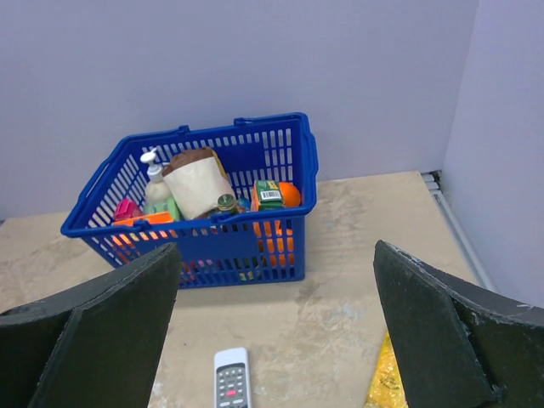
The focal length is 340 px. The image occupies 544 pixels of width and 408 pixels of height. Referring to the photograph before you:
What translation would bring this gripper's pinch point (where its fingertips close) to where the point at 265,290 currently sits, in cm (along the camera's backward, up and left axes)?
(-46.6, -13.1, 2.3)

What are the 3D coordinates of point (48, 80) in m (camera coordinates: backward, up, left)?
(-0.661, 0.258, 0.462)

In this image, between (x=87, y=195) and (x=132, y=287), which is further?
(x=87, y=195)

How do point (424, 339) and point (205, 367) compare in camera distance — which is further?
point (205, 367)

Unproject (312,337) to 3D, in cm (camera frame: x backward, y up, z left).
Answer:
(-53.5, -20.6, -5.4)

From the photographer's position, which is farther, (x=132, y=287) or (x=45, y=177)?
(x=45, y=177)

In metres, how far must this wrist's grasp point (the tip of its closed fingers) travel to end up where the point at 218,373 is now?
0.428

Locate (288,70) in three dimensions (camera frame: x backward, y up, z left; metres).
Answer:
(-0.645, 0.269, -0.019)

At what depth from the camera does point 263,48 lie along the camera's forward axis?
619mm

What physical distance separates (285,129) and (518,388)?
2.110 feet

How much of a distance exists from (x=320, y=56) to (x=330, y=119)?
13.3cm

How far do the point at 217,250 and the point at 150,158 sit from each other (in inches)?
9.87

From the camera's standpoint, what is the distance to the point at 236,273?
59.6cm

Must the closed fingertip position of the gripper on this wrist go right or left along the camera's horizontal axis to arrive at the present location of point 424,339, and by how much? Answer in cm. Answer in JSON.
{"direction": "right", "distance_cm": 4.4}

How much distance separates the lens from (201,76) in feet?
2.149

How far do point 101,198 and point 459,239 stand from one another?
67.7cm

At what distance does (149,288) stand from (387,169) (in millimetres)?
761

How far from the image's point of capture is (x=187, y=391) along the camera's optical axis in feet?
1.651

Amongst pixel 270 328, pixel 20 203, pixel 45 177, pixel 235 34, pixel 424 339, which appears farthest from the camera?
pixel 20 203

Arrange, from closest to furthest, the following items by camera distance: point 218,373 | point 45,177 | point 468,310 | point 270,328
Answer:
point 468,310, point 218,373, point 270,328, point 45,177

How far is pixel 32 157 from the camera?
0.784 metres

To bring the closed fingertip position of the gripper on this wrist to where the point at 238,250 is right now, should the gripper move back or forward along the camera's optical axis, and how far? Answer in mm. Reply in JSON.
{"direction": "forward", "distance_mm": 393}

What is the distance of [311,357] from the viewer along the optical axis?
20.22 inches

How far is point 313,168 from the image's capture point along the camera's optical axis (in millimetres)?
522

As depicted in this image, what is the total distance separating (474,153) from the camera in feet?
2.046

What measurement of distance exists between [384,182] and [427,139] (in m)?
0.131

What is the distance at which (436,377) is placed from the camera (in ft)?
0.292
